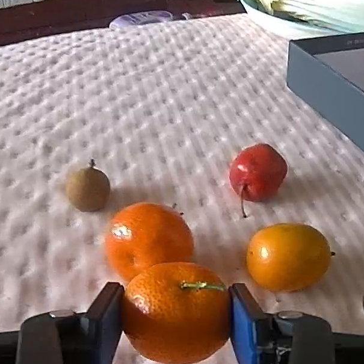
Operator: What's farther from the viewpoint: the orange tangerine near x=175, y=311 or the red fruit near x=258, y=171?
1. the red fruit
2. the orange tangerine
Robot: 1
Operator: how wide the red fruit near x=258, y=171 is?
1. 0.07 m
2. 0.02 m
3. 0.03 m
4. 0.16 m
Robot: 3
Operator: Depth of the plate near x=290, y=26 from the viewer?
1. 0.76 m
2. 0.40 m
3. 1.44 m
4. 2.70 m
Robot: 2
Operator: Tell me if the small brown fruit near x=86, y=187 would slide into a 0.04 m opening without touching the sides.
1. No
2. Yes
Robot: 2
